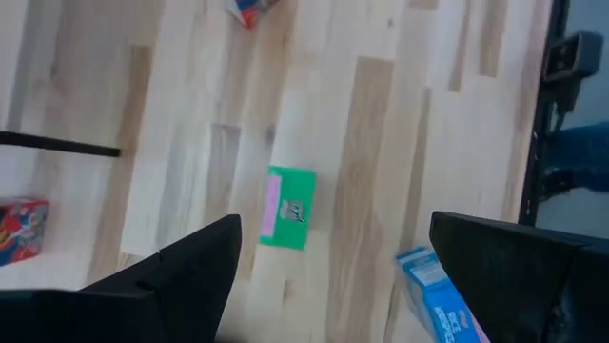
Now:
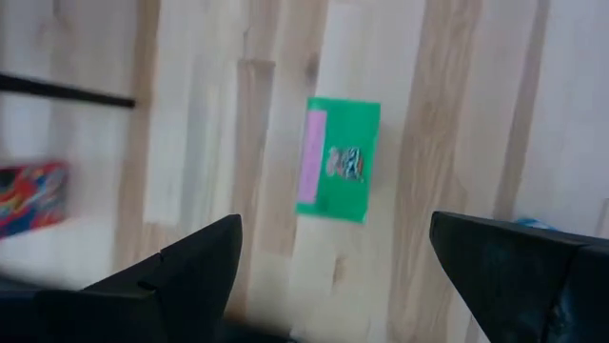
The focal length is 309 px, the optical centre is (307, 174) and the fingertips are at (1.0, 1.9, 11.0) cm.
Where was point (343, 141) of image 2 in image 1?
[292, 196]
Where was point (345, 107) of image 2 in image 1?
[293, 173]
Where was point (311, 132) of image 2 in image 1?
[270, 189]
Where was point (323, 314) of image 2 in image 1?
[274, 328]
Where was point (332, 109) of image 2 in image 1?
[285, 174]
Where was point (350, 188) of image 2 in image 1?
[296, 227]
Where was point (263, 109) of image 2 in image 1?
[231, 162]
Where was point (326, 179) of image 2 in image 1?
[280, 221]
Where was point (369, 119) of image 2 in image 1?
[309, 182]
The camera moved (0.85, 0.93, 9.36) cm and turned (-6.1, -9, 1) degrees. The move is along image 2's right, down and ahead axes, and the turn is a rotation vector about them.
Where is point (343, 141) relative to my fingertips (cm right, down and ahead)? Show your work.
Same point in image 1: (292, 196)
Lens distortion: small
With the camera's turn undone = (292, 196) rotated by (6.1, 9, -1) degrees = (341, 163)
Shift in y = 163 - 141 = 22 px
Pixels from centre = 163 - 174 = -11 px
Depth = (focal length × move down - pixels from centre × move ahead) / shift = (309 × 0.93 - (-11) × 9.36) / 22 = (287.37 - (-102.96)) / 22 = 390.33 / 22 = 17.7 cm
Right of the camera = (x - centre x) × depth / focal length = (343 - 307) × 17.7 / 309 = 2.1 cm
Down from the camera = (y - centre y) × depth / focal length = (141 - 174) × 17.7 / 309 = -1.9 cm
From the fingertips = (right, down, depth) - fingertips = (2.1, -1.9, 17.7) - (1.0, 1.9, 11.0) = (1.1, -3.8, 6.7) cm
Is that point where the fingertips would close? no
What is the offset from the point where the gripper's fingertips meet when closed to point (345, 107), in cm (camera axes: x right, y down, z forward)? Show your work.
Same point in image 1: (293, 173)
Lens distortion: small
With the camera's turn undone = (293, 173) rotated by (6.1, 9, -1) degrees = (341, 140)
Shift in y = 140 - 107 = 33 px
Pixels from centre = 140 - 174 = -34 px
Depth = (focal length × move down - pixels from centre × move ahead) / shift = (309 × 0.93 - (-34) × 9.36) / 33 = (287.37 - (-318.24)) / 33 = 605.61 / 33 = 18.4 cm
Right of the camera = (x - centre x) × depth / focal length = (345 - 307) × 18.4 / 309 = 2.3 cm
Down from the camera = (y - centre y) × depth / focal length = (107 - 174) × 18.4 / 309 = -4.0 cm
From the fingertips = (right, down, depth) - fingertips = (2.3, -4.0, 18.4) - (1.0, 1.9, 11.0) = (1.3, -5.9, 7.4) cm
Is that point where the fingertips would close? no
